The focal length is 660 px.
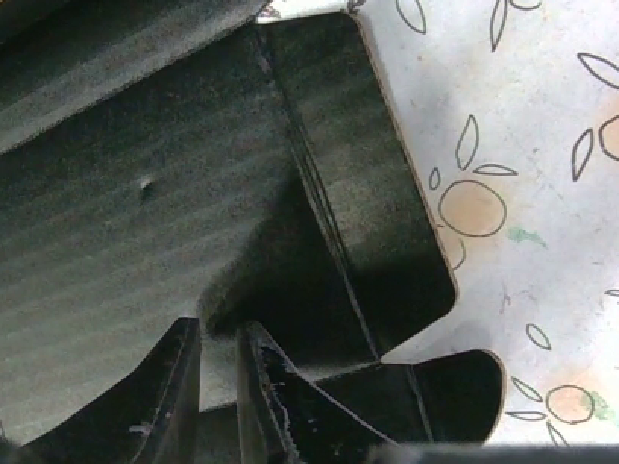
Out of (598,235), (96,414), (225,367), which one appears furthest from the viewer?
(225,367)

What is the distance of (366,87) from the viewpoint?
13.7 cm

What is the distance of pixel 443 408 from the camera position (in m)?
0.142

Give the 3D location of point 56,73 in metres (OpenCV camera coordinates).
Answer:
(-0.060, -0.037, 0.150)

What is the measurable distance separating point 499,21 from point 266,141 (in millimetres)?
51

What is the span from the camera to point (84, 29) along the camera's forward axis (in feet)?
0.479

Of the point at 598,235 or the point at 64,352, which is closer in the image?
the point at 598,235

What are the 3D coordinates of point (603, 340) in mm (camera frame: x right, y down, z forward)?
(55, 21, 132)

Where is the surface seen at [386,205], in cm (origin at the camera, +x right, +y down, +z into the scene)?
(1.5, -0.5, 13.9)

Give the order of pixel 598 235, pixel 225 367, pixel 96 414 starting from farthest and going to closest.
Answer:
1. pixel 225 367
2. pixel 598 235
3. pixel 96 414

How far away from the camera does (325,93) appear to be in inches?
5.47

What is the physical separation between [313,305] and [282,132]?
3.8 centimetres

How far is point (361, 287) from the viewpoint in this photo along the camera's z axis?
0.468 feet

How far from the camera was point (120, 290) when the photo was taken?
0.158 m

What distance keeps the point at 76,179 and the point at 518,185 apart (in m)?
0.099

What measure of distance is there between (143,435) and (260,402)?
2.2 centimetres

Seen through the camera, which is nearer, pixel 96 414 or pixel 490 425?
pixel 96 414

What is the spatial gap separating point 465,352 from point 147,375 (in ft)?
0.222

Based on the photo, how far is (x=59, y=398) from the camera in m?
0.168

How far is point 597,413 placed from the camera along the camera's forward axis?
134 mm

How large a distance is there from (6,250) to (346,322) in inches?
3.58

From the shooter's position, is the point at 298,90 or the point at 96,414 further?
the point at 298,90

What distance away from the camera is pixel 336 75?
13.8cm
